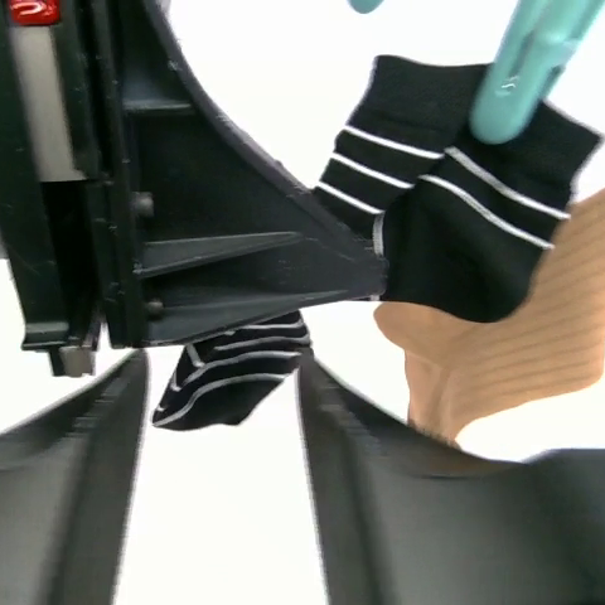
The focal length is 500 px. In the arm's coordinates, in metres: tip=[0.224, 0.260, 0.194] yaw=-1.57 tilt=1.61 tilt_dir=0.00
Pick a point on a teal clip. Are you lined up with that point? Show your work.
Teal clip: at (546, 32)
Going straight down, the gripper lands at: (220, 361)
Error right in the picture ≈ 0.063 m
Error up in the picture ≈ 0.042 m
Picture right, in the arm's axes = (cos(yaw), sin(yaw)) = (cos(-1.57), sin(-1.57)) = (0.001, -1.000)
Picture up, in the arm's axes = (-sin(yaw), cos(yaw)) = (1.000, 0.001)
Move = error right × picture right + error up × picture up = 0.063 × (0.001, -1.000) + 0.042 × (1.000, 0.001) = (0.042, -0.063) m
Target = tip + move = (0.224, 0.260) + (0.042, -0.063) = (0.266, 0.197) m
Distance to move = √(0.042² + (-0.063)²) = 0.076 m
Lined up (within 0.02 m)? 0.076 ≥ 0.02, so no
